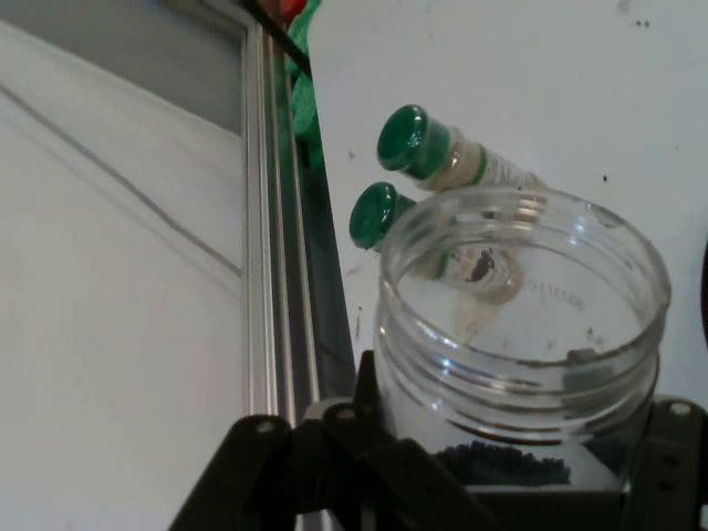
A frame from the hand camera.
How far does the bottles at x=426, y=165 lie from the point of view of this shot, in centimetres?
roughly 35.2 centimetres
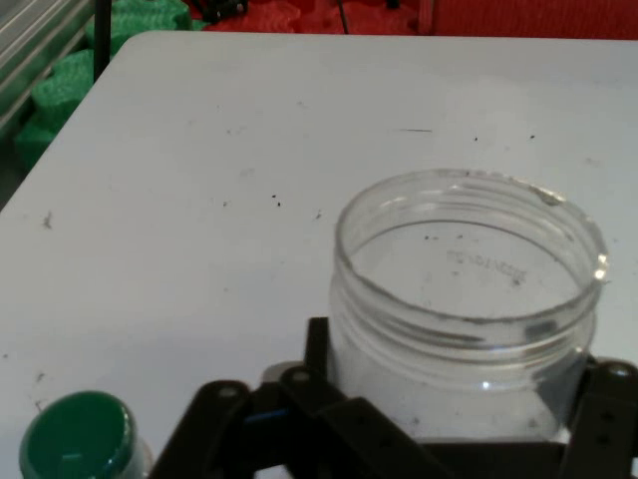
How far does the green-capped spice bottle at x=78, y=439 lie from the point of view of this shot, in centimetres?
roughly 19.8 centimetres
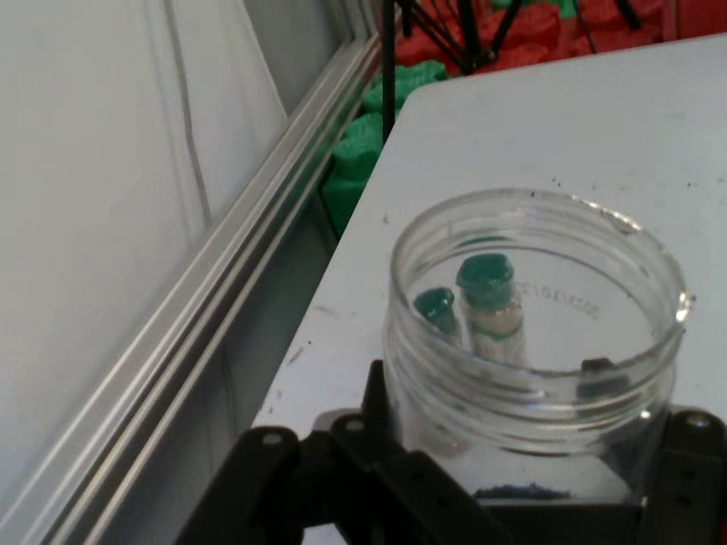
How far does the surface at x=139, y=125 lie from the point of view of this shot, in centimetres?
roughly 73.0 centimetres
